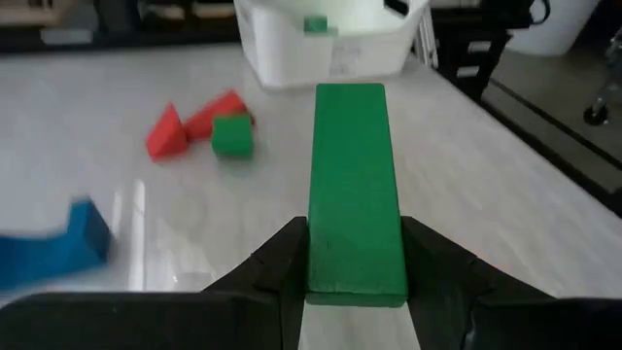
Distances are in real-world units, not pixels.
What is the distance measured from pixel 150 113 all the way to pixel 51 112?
0.289 feet

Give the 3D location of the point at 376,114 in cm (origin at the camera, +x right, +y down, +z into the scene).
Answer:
(2.4, -2.5, 12.1)

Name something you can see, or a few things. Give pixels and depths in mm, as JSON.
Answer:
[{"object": "bar", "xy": [355, 185], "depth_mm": 104}, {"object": "blue block", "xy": [58, 242], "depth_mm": 172}, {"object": "white tray", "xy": [330, 39], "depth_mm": 309}, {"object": "small green cube", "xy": [231, 135], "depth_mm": 244}]

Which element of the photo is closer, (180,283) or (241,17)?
(180,283)

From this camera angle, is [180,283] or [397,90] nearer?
[180,283]

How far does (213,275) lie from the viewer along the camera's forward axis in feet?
0.594

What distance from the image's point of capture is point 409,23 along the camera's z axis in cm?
33.7

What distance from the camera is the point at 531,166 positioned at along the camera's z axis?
269mm

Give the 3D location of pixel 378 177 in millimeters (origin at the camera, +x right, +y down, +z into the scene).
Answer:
(22, 0, 105)

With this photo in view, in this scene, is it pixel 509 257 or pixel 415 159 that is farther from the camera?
pixel 415 159

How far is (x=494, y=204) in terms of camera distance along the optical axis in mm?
235

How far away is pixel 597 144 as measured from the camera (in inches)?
66.49

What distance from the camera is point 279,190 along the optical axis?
0.233m

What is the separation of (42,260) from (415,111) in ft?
1.041

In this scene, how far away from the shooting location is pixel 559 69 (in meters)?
2.374

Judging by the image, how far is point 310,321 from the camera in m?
0.166

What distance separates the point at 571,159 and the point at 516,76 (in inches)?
36.12

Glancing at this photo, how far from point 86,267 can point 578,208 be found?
0.335 meters
